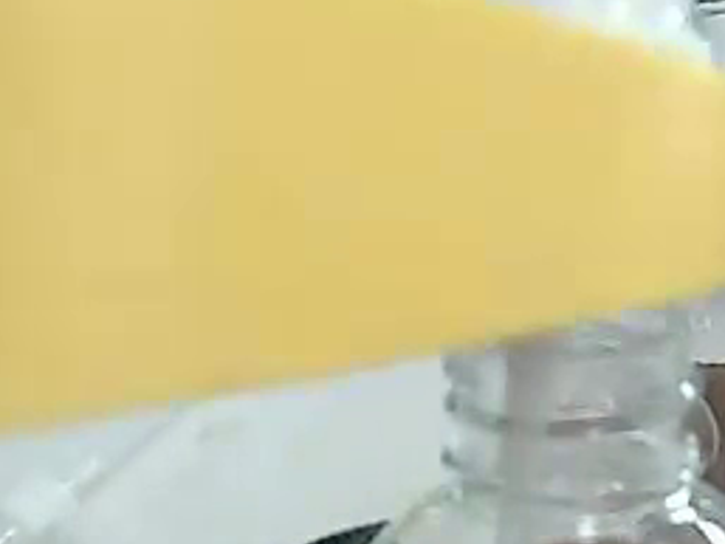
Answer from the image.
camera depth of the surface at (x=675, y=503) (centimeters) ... 10.2
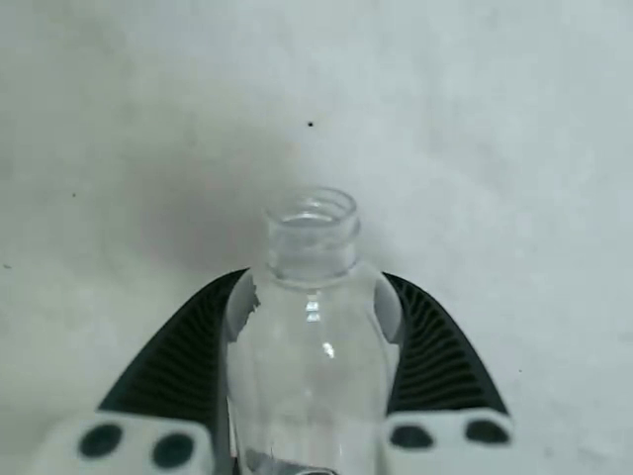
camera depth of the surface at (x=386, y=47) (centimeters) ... 10.2
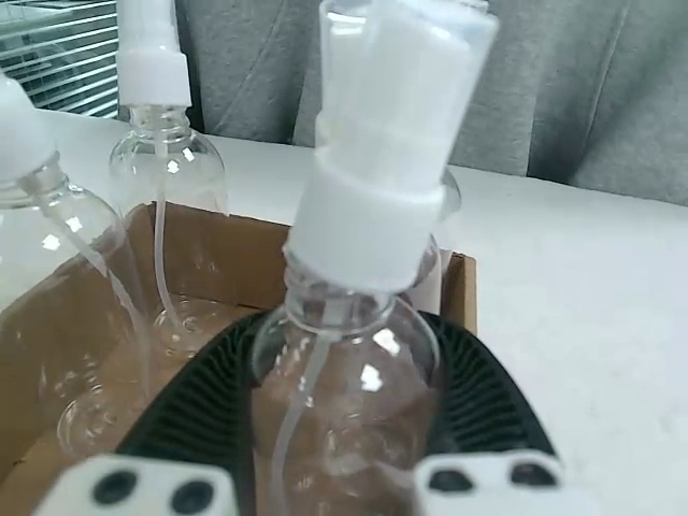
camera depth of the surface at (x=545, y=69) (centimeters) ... 36.8
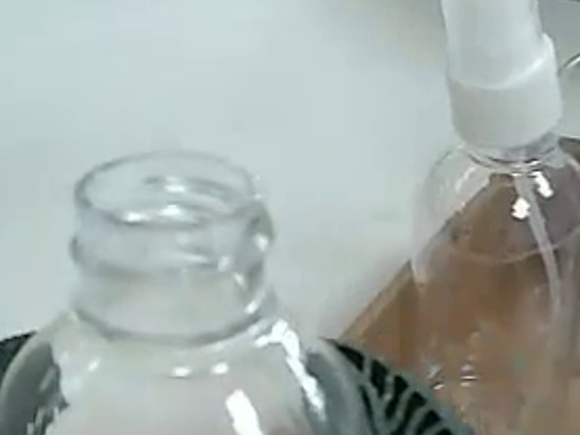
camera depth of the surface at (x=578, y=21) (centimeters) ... 54.9
